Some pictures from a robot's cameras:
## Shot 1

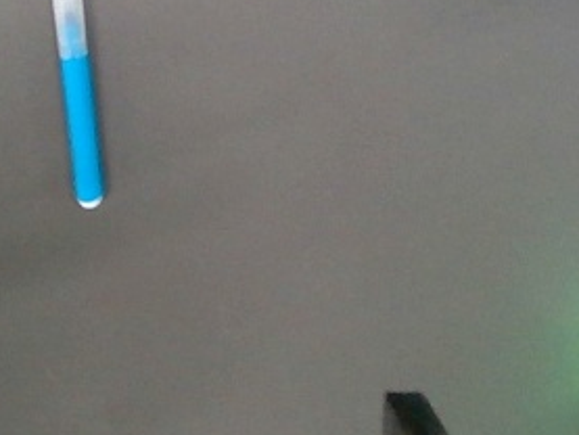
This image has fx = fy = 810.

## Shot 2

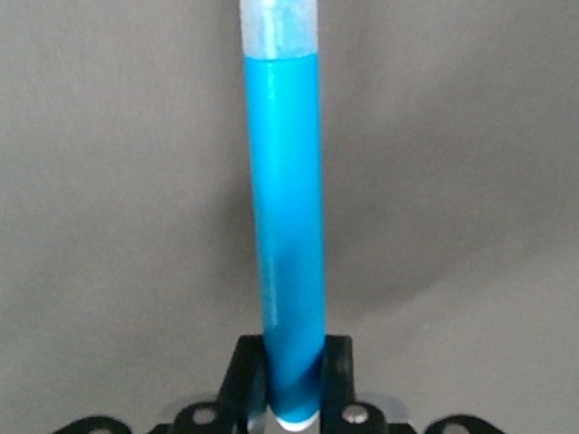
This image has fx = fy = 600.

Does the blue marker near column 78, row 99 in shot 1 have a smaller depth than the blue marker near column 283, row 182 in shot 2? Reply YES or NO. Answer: NO
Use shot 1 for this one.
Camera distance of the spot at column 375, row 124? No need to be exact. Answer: 49 centimetres
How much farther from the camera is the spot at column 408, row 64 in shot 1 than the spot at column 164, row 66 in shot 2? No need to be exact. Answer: 31 centimetres
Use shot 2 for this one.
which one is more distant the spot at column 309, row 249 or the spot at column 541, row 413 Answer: the spot at column 541, row 413
